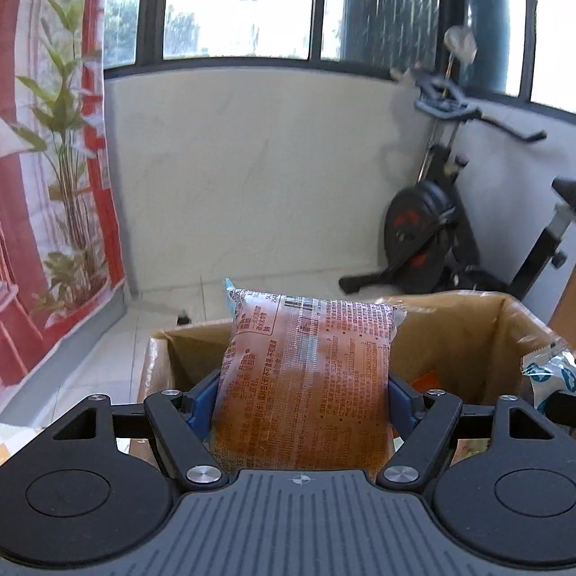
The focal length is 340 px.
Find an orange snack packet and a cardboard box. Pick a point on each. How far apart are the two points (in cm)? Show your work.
Orange snack packet: pixel (309, 379), depth ≈ 11.4 cm
Cardboard box: pixel (452, 334), depth ≈ 25.7 cm
Difference across the image ≈ 12.1 cm
Depth difference = 25.7 - 11.4 = 14.3 cm
Total distance = √(difference across the image² + depth difference²) = √(12.1² + 14.3²) = 18.7 cm
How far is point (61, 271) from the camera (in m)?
0.843
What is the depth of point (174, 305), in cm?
139.8
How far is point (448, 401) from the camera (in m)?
0.092
